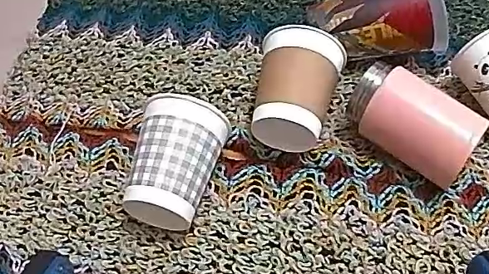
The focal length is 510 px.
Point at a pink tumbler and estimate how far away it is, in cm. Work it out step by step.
Position in the image: (417, 123)
Edges: (356, 86), (469, 158)
Size in the image = √((469 − 356)² + (158 − 86)²) = 134 px
Real size ≈ 10.2 cm
Distance = focal length × real size ÷ size in the image = 510 × 10.2 ÷ 134 = 38.8 cm
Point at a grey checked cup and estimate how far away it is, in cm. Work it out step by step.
Position in the image: (176, 160)
Edges: (136, 146), (210, 178)
Size in the image = √((210 − 136)² + (178 − 146)²) = 81 px
Real size ≈ 5.8 cm
Distance = focal length × real size ÷ size in the image = 510 × 5.8 ÷ 81 = 36.5 cm
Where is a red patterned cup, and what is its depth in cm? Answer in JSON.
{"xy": [384, 19], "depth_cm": 42.4}
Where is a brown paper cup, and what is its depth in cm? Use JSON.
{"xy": [294, 85], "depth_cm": 38.3}
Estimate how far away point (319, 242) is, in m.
0.378
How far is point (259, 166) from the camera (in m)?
0.415
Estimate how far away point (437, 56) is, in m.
0.479
